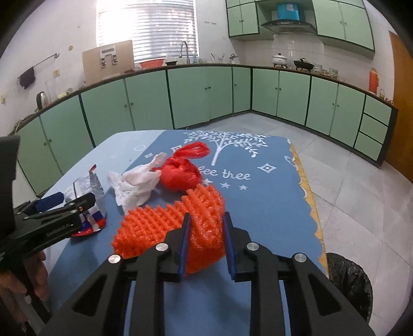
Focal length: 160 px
### Is the white tree located at (224, 144) less than 0.8 m out from the lens? Reply YES or NO.
YES

### Does the white pot located at (280, 59) fall at a range of less than 3.2 m from the camera? Reply YES or NO.
YES

### Which of the blue tablecloth located at (258, 207) and the black wok located at (304, 64) is at the greater distance from the camera?
The more distant is the black wok.

### Need depth of point (285, 108) from the camera.
I'd estimate 1.86 m.

### How far does the camera sit from point (326, 90)?
Roughly 1.26 m from the viewpoint.

### Compared with point (97, 105), is point (290, 83) farther from the camera? Reply YES or NO.
YES

### nearer the camera? point (119, 238) or point (105, 97)
Pretty sure it's point (119, 238).

### Camera distance of point (253, 117)?
Approximately 2.20 m.

